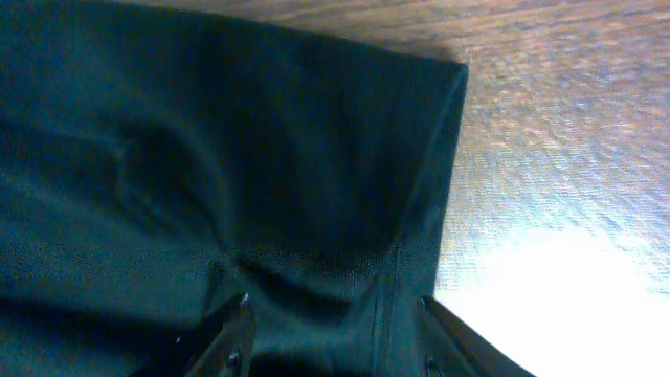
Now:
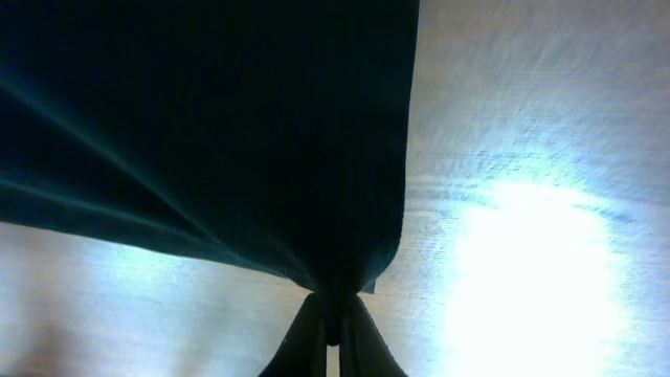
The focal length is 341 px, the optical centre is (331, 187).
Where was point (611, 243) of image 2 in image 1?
out of view
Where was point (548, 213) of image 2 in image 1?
out of view
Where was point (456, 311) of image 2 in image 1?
out of view
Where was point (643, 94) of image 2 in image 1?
out of view
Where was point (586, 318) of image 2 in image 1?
out of view
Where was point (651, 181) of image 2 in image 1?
out of view
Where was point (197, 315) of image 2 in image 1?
out of view
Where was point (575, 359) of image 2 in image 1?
out of view
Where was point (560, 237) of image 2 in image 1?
out of view
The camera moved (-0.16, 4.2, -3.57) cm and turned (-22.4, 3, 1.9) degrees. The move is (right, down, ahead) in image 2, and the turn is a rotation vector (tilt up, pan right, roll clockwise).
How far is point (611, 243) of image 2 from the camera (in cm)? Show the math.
In image 1: out of view, so can't triangulate
Depth ≈ 19.1 cm
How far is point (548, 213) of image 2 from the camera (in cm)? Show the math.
In image 1: out of view, so can't triangulate
Depth ≈ 18.9 cm
